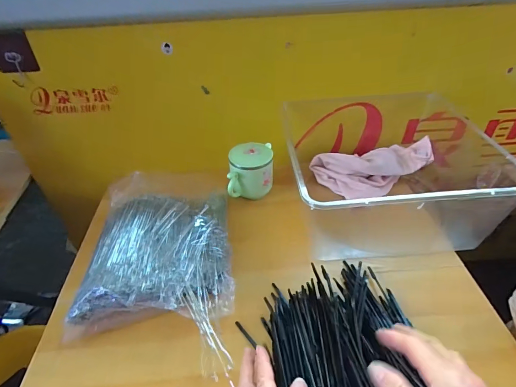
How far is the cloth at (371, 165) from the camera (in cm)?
62.4
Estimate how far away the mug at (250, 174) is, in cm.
61.1
